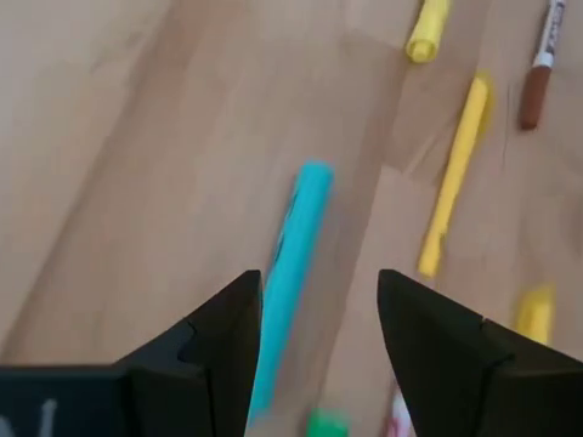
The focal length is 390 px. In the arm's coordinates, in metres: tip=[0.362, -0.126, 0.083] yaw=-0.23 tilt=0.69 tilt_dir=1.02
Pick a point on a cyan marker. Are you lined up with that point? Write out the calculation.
Cyan marker: pixel (290, 279)
Spot straight below the gripper: (268, 311)
Error right in the image ≈ 0.010 m
Error up in the image ≈ 0.015 m
Image right, in the arm's axes = (cos(yaw), sin(yaw)) = (cos(-0.23), sin(-0.23)) = (0.974, -0.228)
Image up, in the arm's axes = (-sin(yaw), cos(yaw)) = (0.228, 0.974)
Move = error right × image right + error up × image up = 0.010 × (0.974, -0.228) + 0.015 × (0.228, 0.974) = (0.013, 0.012) m
Goal = tip + move = (0.362, -0.126) + (0.013, 0.012) = (0.375, -0.114) m
Length of the move = √(0.013² + 0.012²) = 0.018 m
Lined up (within 0.02 m)? 0.018 < 0.02, so yes
